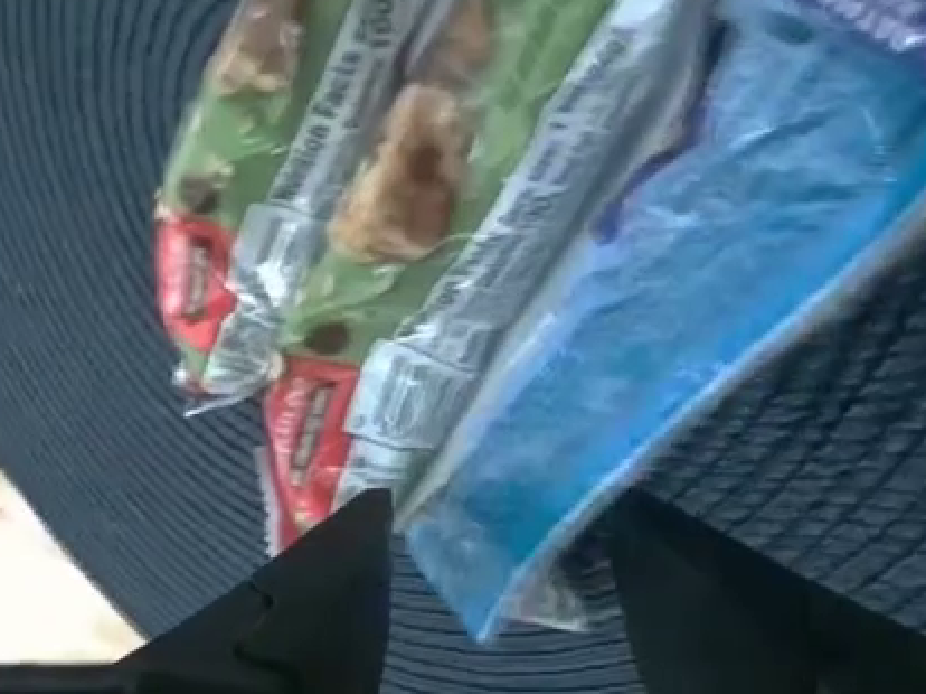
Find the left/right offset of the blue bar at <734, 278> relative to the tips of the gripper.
Maybe 2.6 cm to the right.
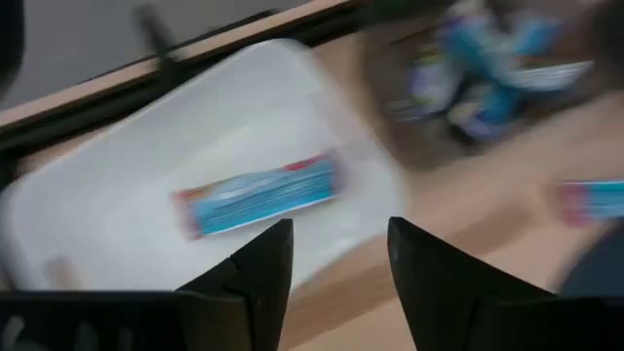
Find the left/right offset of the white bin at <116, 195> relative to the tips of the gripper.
Maybe 15.7 cm to the left.
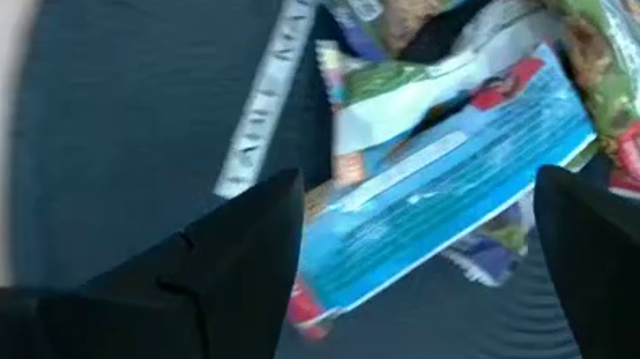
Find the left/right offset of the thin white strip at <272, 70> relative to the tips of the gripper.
Maybe 4.3 cm to the left.
